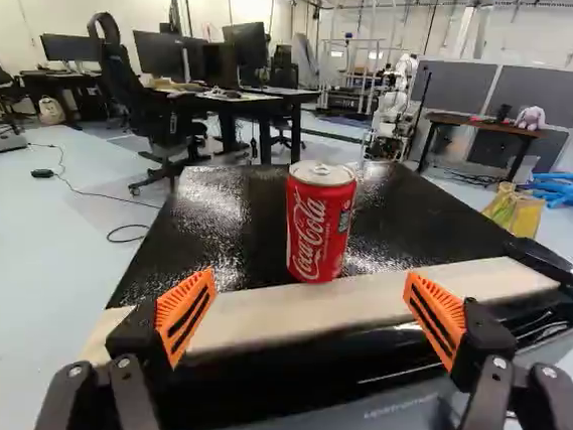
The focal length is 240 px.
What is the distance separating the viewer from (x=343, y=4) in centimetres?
616.6

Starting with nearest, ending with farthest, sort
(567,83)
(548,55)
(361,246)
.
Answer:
(361,246), (567,83), (548,55)

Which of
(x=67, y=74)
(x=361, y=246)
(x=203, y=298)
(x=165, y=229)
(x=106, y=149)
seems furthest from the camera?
(x=67, y=74)

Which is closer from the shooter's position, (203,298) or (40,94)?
(203,298)

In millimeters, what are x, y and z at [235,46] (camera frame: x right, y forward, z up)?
(-439, 2189, 1464)

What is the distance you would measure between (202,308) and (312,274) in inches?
3.81

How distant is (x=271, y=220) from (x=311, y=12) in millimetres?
8131

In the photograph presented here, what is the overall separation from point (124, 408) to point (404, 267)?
24.4 centimetres

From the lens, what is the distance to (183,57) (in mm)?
2466

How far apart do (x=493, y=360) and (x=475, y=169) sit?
351.4 cm

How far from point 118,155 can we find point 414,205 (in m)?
3.514

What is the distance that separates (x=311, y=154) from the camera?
3.339 m

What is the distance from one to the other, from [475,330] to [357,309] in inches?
3.99

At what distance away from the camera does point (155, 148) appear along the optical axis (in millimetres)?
2127

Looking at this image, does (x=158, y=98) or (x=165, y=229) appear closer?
(x=165, y=229)

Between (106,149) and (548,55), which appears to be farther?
(548,55)

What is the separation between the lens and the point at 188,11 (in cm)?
536.9

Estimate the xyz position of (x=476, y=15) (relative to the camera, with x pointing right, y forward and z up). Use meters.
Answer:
(2.213, 2.617, 2.330)

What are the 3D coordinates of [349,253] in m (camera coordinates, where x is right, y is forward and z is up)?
(0.073, 0.269, -0.044)

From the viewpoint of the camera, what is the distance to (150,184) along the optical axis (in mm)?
2359

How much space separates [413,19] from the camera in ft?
19.235

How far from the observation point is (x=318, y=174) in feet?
0.614

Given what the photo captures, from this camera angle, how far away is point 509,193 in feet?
5.654
